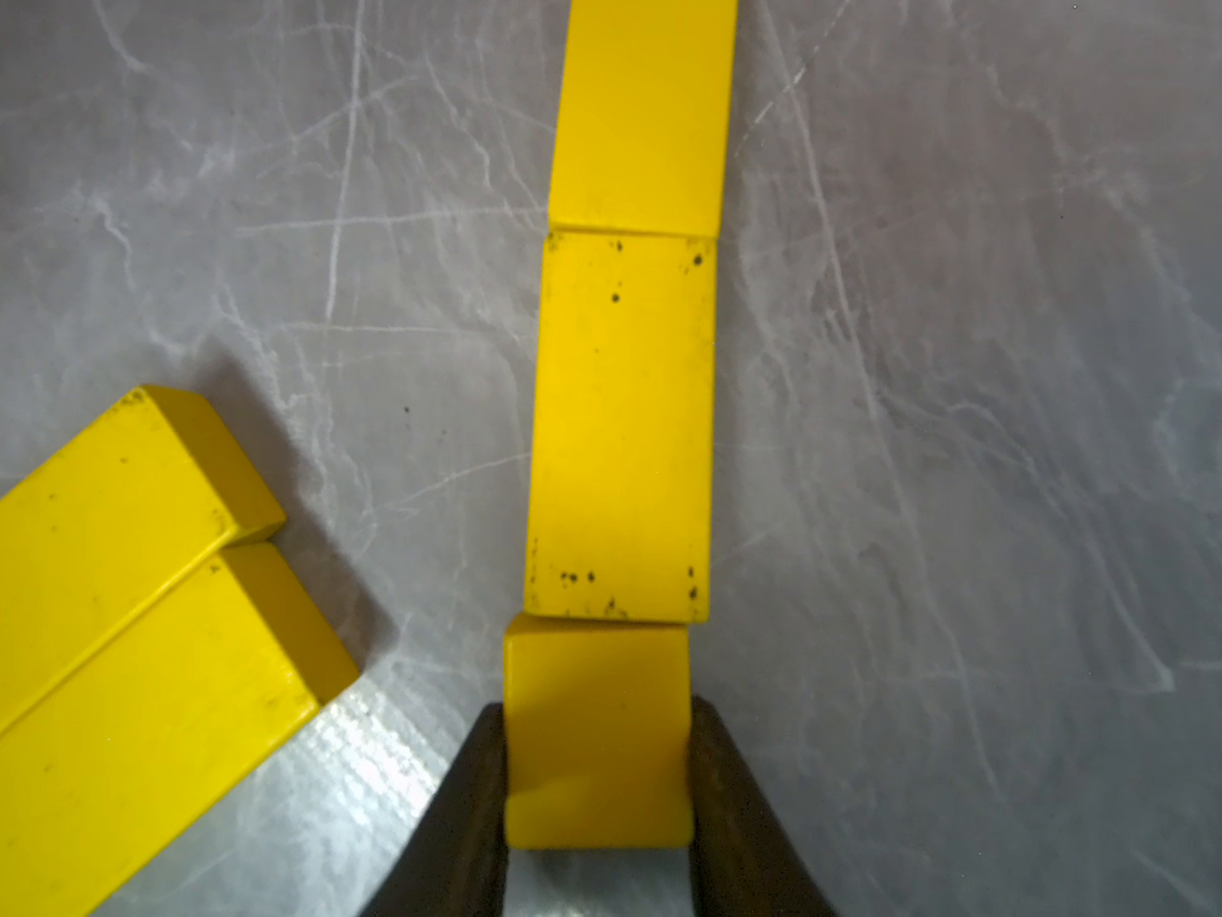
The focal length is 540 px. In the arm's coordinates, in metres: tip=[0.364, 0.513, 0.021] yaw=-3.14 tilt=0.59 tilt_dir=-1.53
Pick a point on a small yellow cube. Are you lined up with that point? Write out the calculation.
Small yellow cube: at (598, 706)
Where the gripper would land: (604, 733)
Gap right in the picture ≈ -0.001 m
Gap up in the picture ≈ 0.007 m
Picture right, in the arm's axes = (cos(yaw), sin(yaw)) = (cos(-3.14), sin(-3.14)) = (-1.000, -0.002)
Picture up, in the arm's axes = (-sin(yaw), cos(yaw)) = (0.002, -1.000)
Move = gap right · picture right + gap up · picture up = -0.001 · (-1.000, -0.002) + 0.007 · (0.002, -1.000) = (0.001, -0.007) m
Target = tip + move = (0.364, 0.513) + (0.001, -0.007) = (0.365, 0.506) m
Length of the move = √(0.001² + (-0.007)²) = 0.007 m
Lined up (within 0.02 m)? 0.007 < 0.02, so yes
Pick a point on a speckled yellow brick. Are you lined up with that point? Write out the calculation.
Speckled yellow brick: at (622, 422)
Where the gripper would land: (604, 733)
Gap right in the picture ≈ 0.003 m
Gap up in the picture ≈ 0.050 m
Picture right, in the arm's axes = (cos(yaw), sin(yaw)) = (cos(-3.14), sin(-3.14)) = (-1.000, -0.002)
Picture up, in the arm's axes = (-sin(yaw), cos(yaw)) = (0.002, -1.000)
Move = gap right · picture right + gap up · picture up = 0.003 · (-1.000, -0.002) + 0.050 · (0.002, -1.000) = (-0.003, -0.050) m
Target = tip + move = (0.364, 0.513) + (-0.003, -0.050) = (0.361, 0.463) m
Length of the move = √((-0.003)² + (-0.050)²) = 0.050 m
Lined up (within 0.02 m)? 0.050 ≥ 0.02, so no
